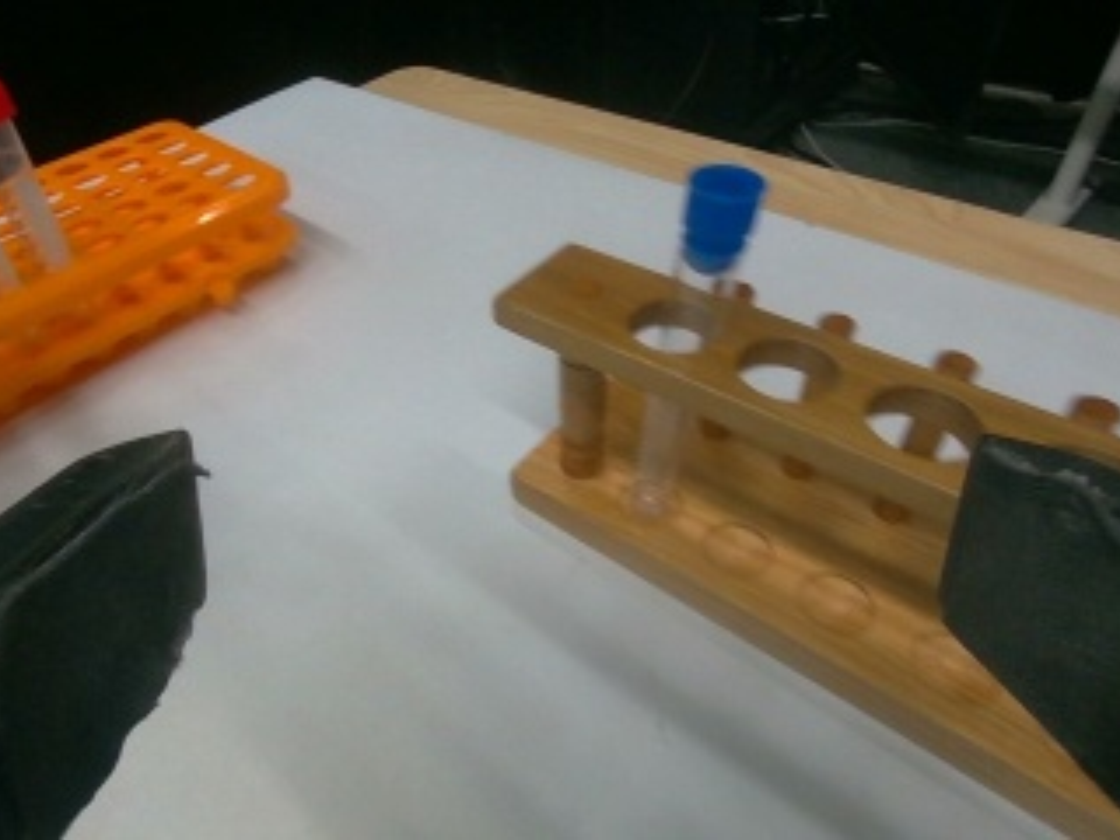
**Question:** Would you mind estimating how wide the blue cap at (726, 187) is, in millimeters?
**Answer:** 13 millimeters wide.

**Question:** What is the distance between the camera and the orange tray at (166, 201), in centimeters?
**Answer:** Somewhere near 35.0 centimeters.

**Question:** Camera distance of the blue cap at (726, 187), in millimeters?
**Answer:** Close to 158 millimeters.

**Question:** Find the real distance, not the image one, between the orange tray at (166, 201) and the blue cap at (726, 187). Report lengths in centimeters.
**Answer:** I get 28.1 centimeters.

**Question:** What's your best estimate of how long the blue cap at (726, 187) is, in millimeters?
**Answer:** Maybe 22 millimeters.

